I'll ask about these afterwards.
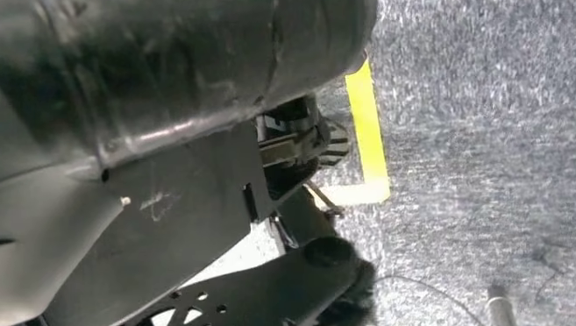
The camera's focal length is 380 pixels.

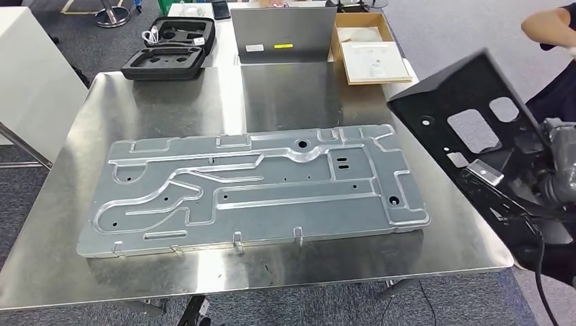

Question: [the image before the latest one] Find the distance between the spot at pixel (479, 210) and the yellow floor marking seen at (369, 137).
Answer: approx. 11.0 centimetres

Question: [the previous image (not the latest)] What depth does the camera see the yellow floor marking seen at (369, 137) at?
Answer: approx. 32.6 centimetres

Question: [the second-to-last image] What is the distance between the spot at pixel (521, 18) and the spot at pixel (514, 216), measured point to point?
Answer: approx. 15.8 centimetres

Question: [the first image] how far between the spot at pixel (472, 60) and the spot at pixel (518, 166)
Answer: approx. 9.4 centimetres

